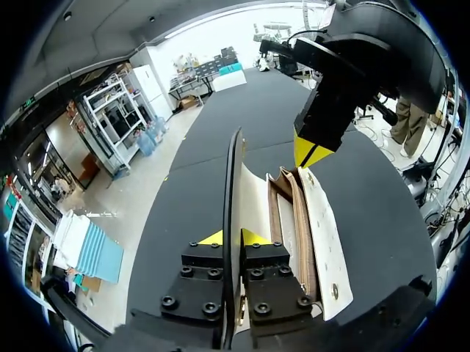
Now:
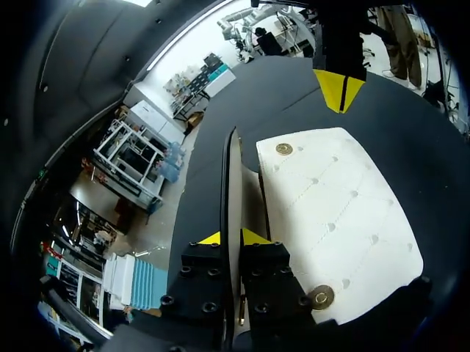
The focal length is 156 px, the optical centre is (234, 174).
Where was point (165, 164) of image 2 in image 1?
[145, 136]
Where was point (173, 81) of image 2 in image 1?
[183, 58]
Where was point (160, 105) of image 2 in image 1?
[161, 76]
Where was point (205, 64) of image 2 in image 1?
[220, 54]
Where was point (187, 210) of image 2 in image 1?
[167, 199]
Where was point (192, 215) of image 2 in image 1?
[171, 206]
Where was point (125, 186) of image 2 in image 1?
[99, 143]
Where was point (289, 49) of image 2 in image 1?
[304, 72]
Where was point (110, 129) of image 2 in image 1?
[107, 81]
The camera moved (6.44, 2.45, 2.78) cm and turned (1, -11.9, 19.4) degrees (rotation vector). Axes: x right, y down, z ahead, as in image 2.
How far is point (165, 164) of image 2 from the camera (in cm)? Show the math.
In image 1: (145, 136)
Lens distortion: too large to triangulate
Depth ≈ 321.0 cm
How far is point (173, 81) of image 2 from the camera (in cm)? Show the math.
In image 1: (183, 58)
Lens distortion: too large to triangulate
Depth ≈ 468.2 cm
